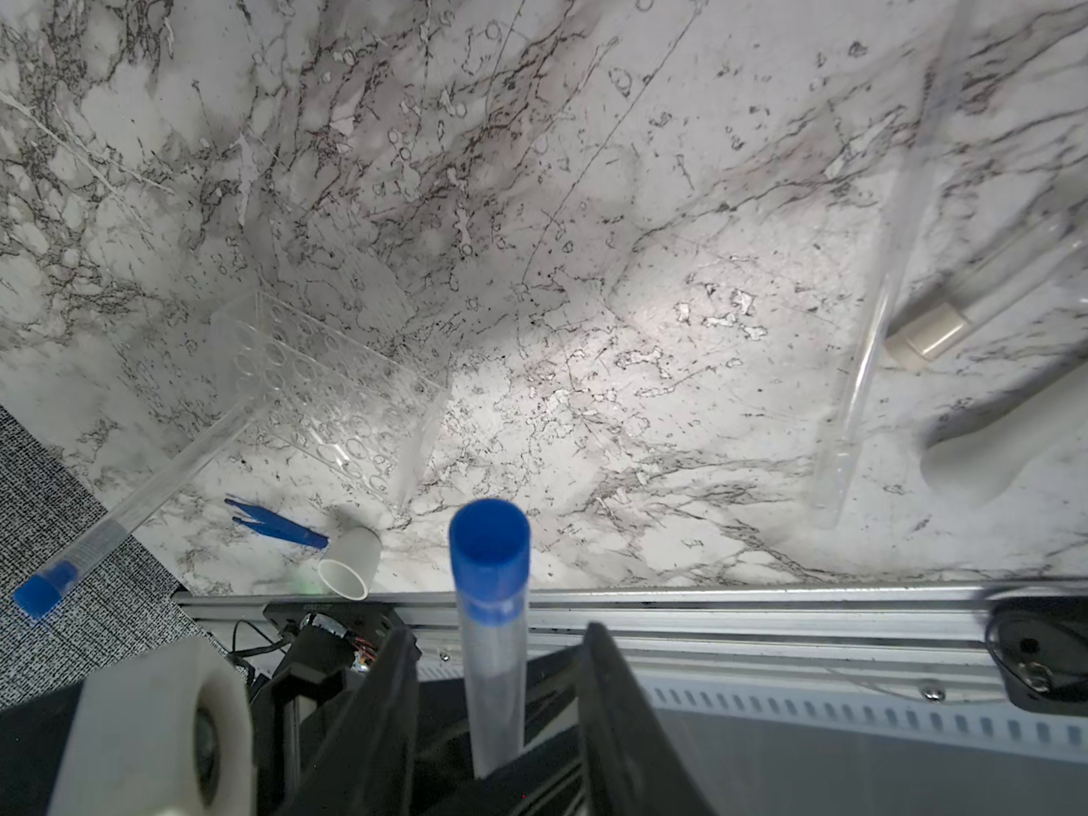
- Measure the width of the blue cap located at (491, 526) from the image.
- 1.4 centimetres
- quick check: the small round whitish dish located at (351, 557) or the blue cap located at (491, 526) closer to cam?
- the blue cap
